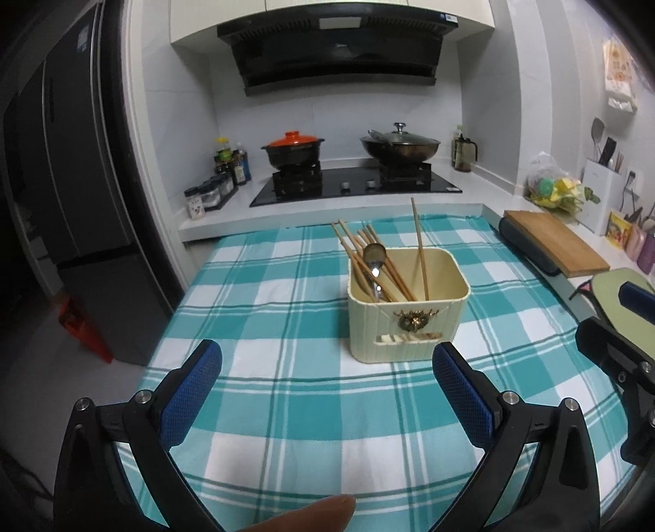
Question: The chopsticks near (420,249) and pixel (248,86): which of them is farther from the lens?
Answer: pixel (248,86)

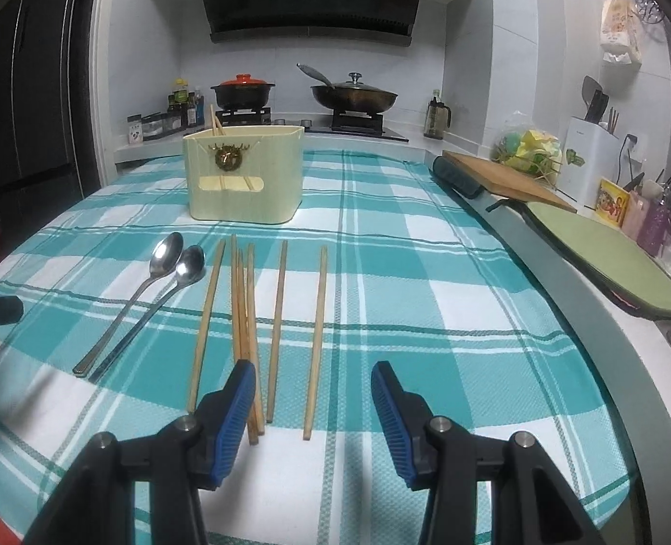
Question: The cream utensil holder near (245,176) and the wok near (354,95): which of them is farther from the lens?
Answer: wok

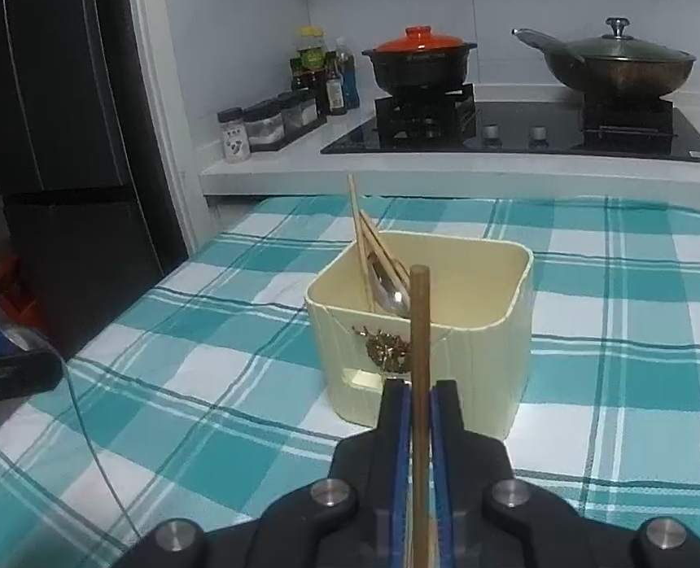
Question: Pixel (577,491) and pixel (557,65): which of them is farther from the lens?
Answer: pixel (557,65)

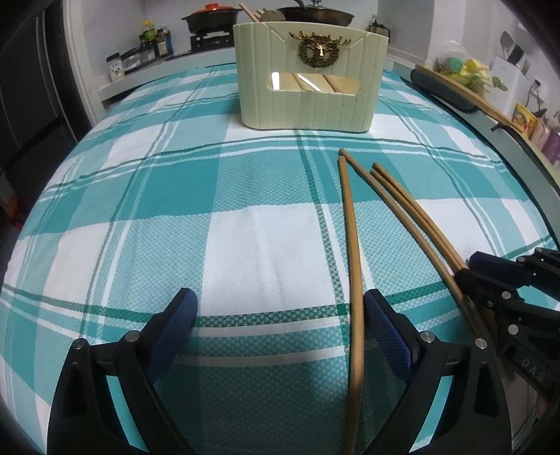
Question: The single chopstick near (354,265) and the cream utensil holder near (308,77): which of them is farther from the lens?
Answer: cream utensil holder

